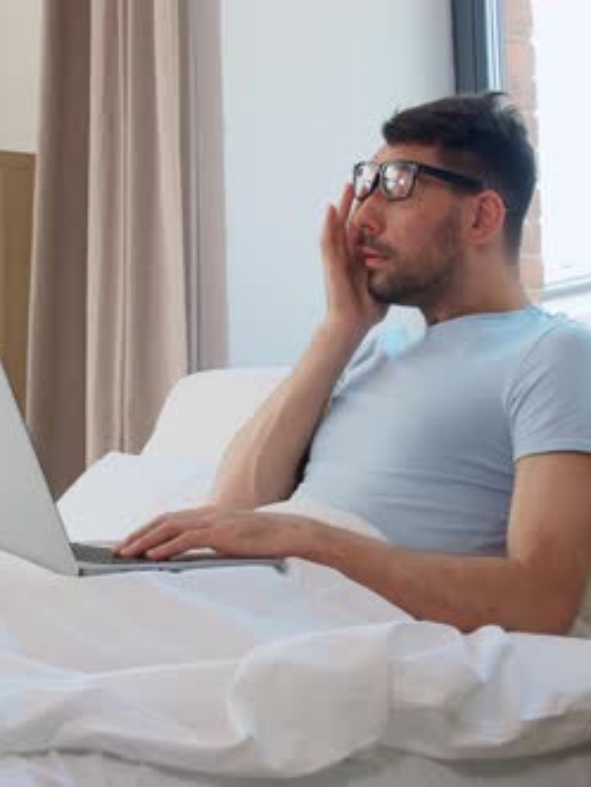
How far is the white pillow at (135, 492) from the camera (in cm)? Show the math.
Endpoints: (64, 527), (210, 463)
Physical span ≈ 22.4 cm
Span in pixels = √((210 - 64)² + (527 - 463)²) = 159 px
Focal length ≈ 1490 px
Distance from the camera = focal length · physical span / span in pixels = 1490 · 22.4 / 159 = 209.9 cm
